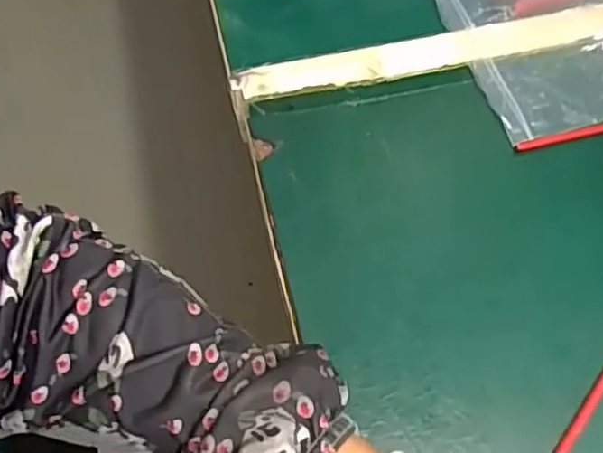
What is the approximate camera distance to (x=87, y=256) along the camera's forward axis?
305 millimetres

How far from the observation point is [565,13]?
46.6cm

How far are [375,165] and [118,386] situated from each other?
0.198 m

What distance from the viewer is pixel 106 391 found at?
284mm

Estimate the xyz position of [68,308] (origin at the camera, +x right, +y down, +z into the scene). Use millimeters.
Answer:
(-98, 35, 289)

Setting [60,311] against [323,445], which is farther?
[60,311]

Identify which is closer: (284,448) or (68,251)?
(284,448)

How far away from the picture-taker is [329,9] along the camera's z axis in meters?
0.526

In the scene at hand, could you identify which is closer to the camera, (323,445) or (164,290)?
(323,445)

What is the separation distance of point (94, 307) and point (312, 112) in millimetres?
198

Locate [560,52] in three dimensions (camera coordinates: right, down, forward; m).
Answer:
(0.169, -0.113, 0.449)

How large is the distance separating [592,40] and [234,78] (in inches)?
9.31

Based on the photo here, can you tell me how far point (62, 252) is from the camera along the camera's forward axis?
0.990 ft

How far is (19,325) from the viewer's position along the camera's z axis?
292 millimetres

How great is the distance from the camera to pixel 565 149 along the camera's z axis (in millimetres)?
411

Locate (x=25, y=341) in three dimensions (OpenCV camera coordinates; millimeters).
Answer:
(-117, 49, 294)

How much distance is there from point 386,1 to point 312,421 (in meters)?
0.366

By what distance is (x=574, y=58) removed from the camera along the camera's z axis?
0.445 m

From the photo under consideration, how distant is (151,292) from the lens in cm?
29.8

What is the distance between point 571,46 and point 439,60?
8.8 centimetres

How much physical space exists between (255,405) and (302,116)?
0.213m

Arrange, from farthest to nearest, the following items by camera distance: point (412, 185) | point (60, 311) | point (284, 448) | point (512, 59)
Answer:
1. point (512, 59)
2. point (412, 185)
3. point (60, 311)
4. point (284, 448)

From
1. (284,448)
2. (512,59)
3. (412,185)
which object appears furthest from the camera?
(512,59)
